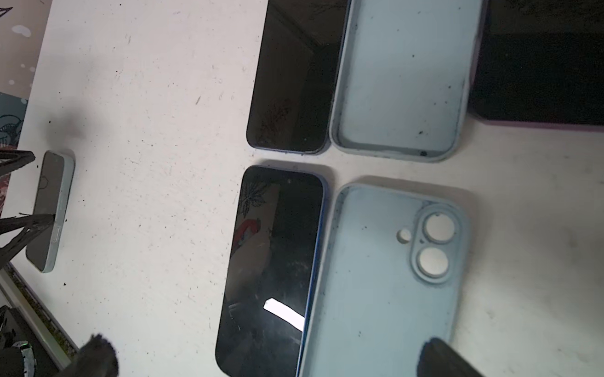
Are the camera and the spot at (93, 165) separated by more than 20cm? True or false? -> true
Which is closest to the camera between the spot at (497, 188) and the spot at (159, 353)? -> the spot at (497, 188)
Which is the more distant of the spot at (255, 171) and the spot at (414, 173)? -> the spot at (255, 171)
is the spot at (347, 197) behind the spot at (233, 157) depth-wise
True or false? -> false
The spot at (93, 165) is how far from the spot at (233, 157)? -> approximately 23.0cm
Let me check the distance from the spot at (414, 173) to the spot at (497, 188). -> approximately 3.9cm
